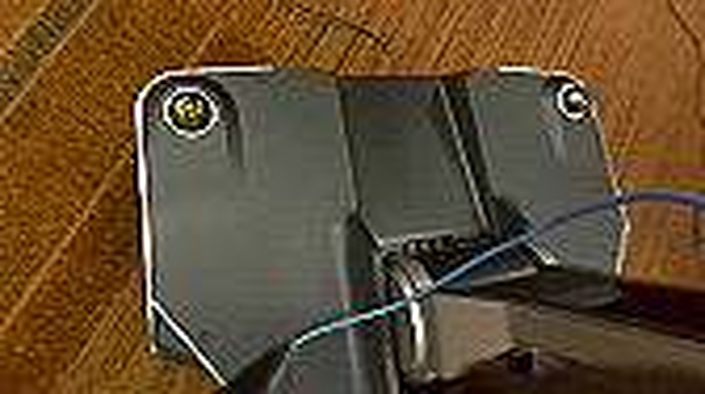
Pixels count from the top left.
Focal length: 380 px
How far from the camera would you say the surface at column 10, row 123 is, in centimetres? approx. 60.0 cm
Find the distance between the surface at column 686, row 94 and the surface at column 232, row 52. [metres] approx. 1.270 m
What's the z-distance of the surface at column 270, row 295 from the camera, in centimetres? approx. 39.5 cm
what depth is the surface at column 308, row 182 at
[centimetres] approx. 42.1 cm
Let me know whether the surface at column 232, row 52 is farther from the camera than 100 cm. no
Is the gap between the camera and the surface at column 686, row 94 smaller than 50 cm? no
